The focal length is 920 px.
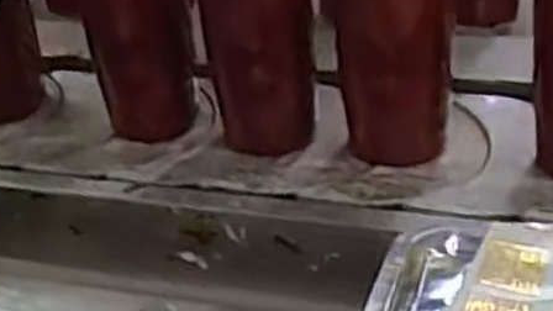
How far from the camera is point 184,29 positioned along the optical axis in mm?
735

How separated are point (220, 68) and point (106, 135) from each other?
0.451 feet

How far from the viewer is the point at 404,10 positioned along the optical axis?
0.614m

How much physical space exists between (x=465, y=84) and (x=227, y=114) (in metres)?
0.203

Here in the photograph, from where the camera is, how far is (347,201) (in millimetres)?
630

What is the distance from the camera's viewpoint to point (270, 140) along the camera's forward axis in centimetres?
70.4

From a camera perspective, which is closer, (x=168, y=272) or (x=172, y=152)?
(x=168, y=272)

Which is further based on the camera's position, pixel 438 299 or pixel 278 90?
pixel 278 90

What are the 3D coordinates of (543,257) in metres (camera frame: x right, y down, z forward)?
(0.150, 0.057, 0.515)

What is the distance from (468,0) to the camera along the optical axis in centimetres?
88.0

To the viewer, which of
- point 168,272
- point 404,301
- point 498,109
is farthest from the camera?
point 498,109

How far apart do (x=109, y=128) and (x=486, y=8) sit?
1.250ft

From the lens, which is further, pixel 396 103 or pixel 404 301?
pixel 396 103

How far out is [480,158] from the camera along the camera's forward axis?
0.680 metres

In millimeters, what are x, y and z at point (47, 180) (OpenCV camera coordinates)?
(-170, 19, 681)

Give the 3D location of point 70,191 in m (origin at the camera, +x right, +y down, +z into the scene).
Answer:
(-0.149, 0.026, 0.667)

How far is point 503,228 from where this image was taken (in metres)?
0.534

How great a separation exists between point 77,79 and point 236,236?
30.9 centimetres

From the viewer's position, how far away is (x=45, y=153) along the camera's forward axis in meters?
0.736

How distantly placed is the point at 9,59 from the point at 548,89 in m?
0.449

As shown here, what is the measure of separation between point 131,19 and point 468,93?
0.912 feet

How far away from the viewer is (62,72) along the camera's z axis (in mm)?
870

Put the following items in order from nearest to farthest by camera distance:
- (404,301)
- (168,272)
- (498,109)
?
(404,301) < (168,272) < (498,109)
